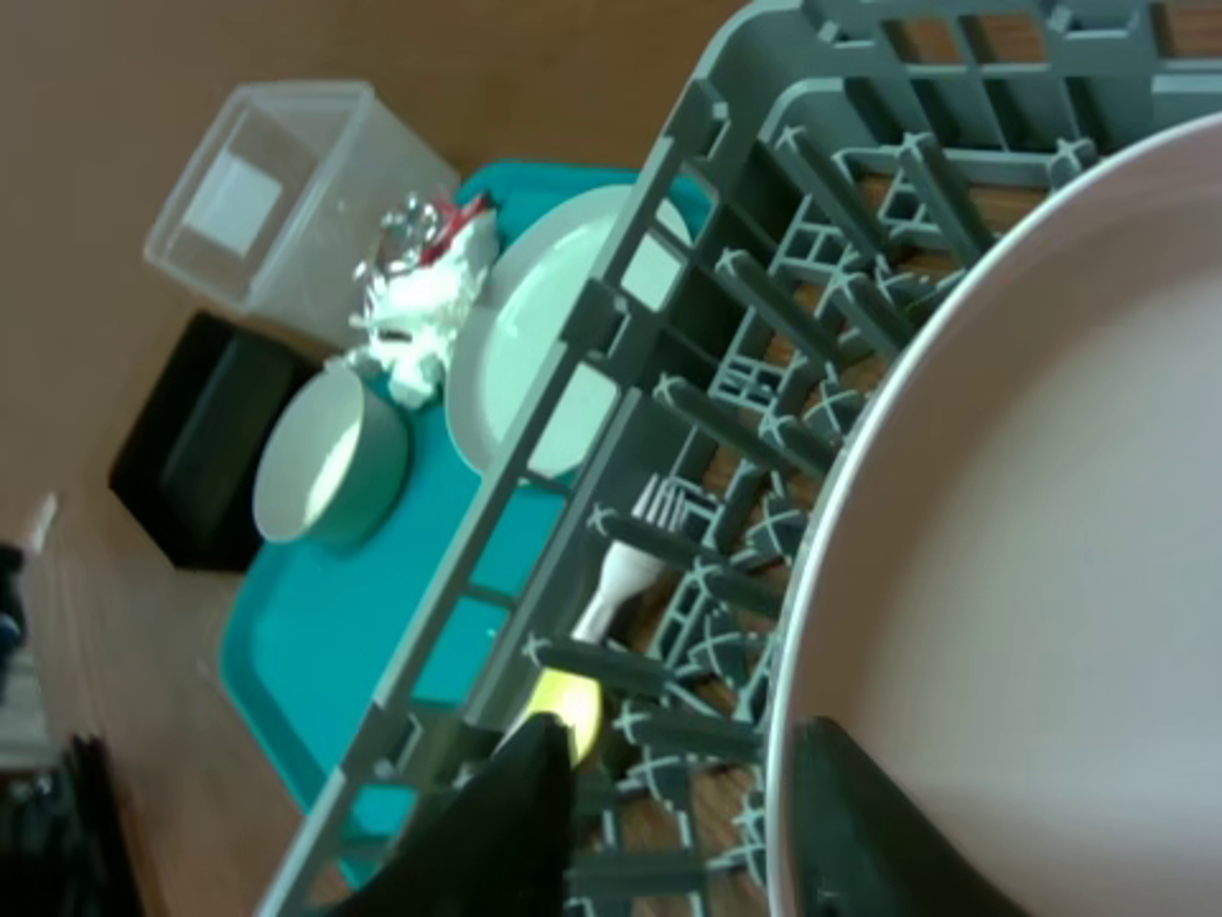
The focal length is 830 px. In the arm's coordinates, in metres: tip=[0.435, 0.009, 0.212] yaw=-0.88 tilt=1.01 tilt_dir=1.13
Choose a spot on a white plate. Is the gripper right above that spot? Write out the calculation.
White plate: pixel (1146, 615)
Where the gripper would land: (1058, 817)
Gap right in the image ≈ 0.046 m
Gap up in the image ≈ 0.027 m
Image right, in the arm's axes = (cos(yaw), sin(yaw)) = (cos(-0.88), sin(-0.88)) = (0.637, -0.771)
Image up, in the arm's axes = (-sin(yaw), cos(yaw)) = (0.771, 0.637)
Move = gap right × image right + gap up × image up = 0.046 × (0.637, -0.771) + 0.027 × (0.771, 0.637) = (0.050, -0.018) m
Target = tip + move = (0.435, 0.009) + (0.050, -0.018) = (0.485, -0.009) m
Length of the move = √(0.050² + (-0.018)²) = 0.053 m
Lined up (within 0.02 m)? 0.053 ≥ 0.02, so no
